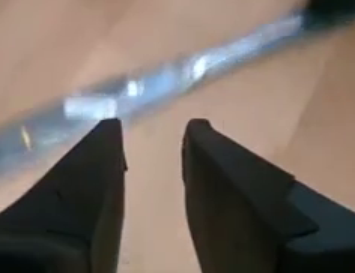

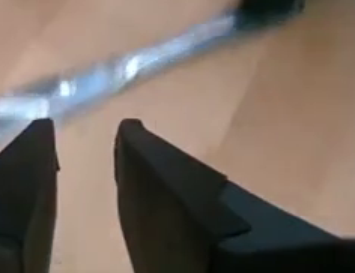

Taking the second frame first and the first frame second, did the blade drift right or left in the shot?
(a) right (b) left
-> (a) right
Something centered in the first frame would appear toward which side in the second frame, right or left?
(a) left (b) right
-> (a) left
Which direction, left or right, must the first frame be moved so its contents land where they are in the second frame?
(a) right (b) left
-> (b) left
